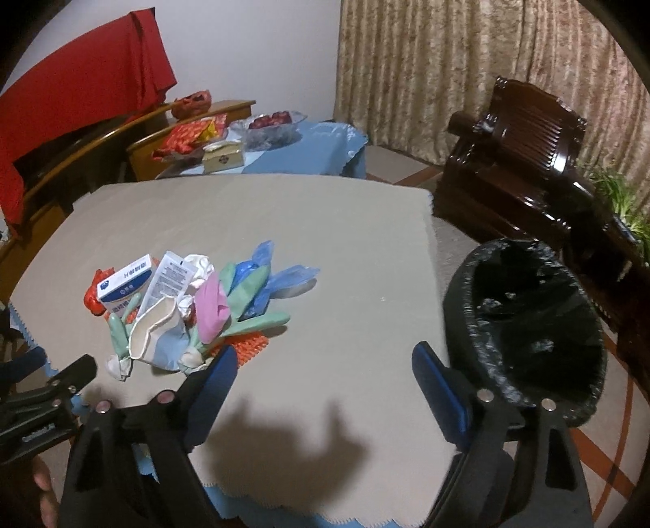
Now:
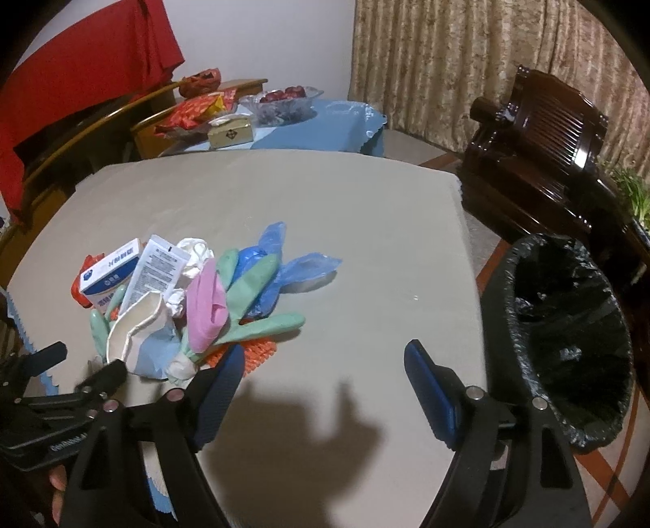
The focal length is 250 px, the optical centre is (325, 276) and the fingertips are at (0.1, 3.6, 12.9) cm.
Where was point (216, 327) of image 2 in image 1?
[221, 322]
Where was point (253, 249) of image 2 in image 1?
[247, 263]
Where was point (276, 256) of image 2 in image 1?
[266, 267]
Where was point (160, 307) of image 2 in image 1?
[174, 309]
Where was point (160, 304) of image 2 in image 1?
[174, 306]
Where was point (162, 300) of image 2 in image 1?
[175, 304]
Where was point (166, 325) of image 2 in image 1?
[179, 323]
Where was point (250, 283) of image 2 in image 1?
[247, 289]
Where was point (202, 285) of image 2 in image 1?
[208, 291]
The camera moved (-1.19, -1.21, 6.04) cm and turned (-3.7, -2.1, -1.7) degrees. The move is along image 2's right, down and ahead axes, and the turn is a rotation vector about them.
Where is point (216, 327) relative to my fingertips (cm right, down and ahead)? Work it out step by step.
Same point in image 1: (221, 322)
Lens distortion: small
With the camera's turn undone = (221, 322) rotated by (3.7, 2.1, 1.7) degrees = (231, 302)
Disparity in y = 302 − 327 = -25 px
Pixels from centre = 302 − 276 = 26 px
Depth = (focal length × move down − pixels from centre × move ahead) / disparity = (250 × (-1.21) − 26 × 6.04) / (-25) = (-302.5 − 157.04) / (-25) = -459.54 / (-25) = 18.4 cm
Right of the camera ≈ -8.8 cm
Down from the camera ≈ 4.0 cm
Offset = (right, down, depth) − fingertips = (-8.8, 4.0, 18.4) − (0.1, 3.6, 12.9) = (-8.9, 0.4, 5.5) cm
Is that point where the fingertips would close? no
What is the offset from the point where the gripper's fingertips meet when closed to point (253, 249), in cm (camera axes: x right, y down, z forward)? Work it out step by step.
Same point in image 1: (247, 263)
Lens distortion: small
With the camera's turn undone = (247, 263) rotated by (3.7, 2.1, 1.7) degrees = (257, 245)
Disparity in x = 257 − 253 = 4 px, too small to triangulate
Depth ≈ 26.6 cm
Right of the camera ≈ -8.0 cm
Down from the camera ≈ -3.1 cm
Offset = (right, down, depth) − fingertips = (-8.0, -3.1, 26.6) − (0.1, 3.6, 12.9) = (-8.1, -6.7, 13.7) cm
Is that point where the fingertips would close? no
